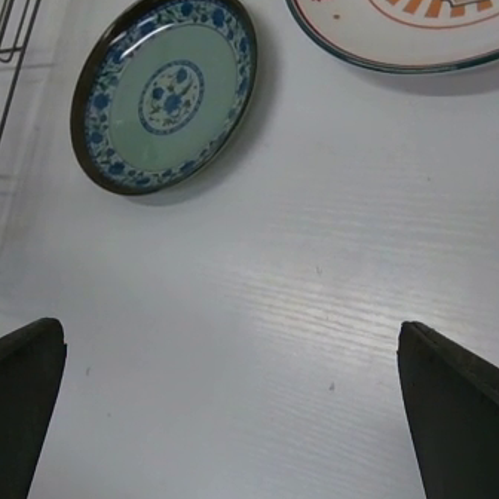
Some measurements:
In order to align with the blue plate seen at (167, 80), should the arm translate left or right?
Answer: left
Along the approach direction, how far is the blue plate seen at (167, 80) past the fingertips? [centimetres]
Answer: 26.6 centimetres
